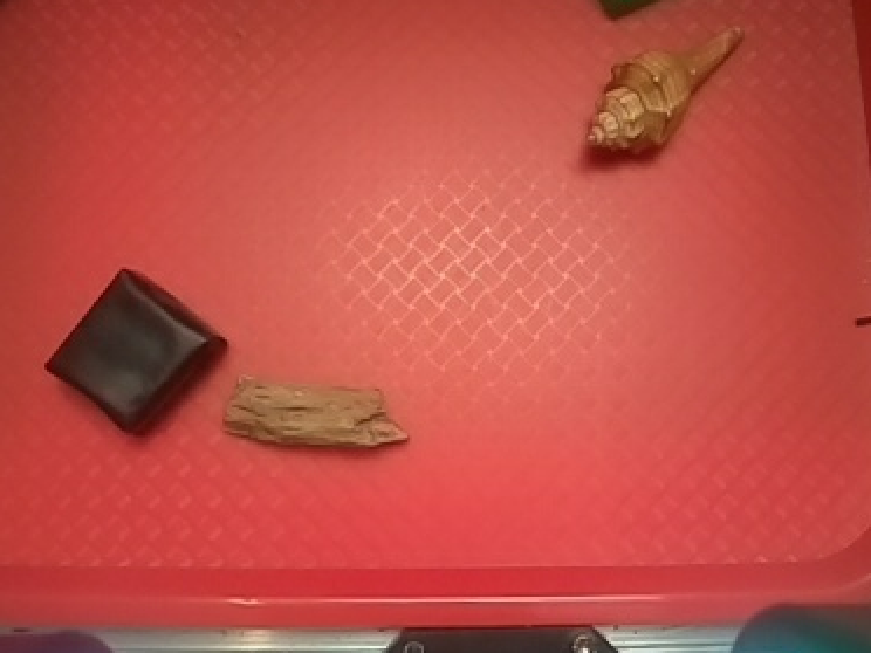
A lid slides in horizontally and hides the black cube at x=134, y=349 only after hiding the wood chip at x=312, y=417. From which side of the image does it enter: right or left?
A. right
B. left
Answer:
A. right
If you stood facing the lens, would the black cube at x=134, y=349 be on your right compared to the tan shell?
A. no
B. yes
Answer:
B. yes
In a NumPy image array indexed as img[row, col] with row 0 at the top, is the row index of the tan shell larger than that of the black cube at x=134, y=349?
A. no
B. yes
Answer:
A. no
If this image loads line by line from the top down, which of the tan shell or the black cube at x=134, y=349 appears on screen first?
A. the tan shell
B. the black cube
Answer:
A. the tan shell
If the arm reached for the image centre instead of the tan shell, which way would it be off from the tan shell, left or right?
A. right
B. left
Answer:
B. left
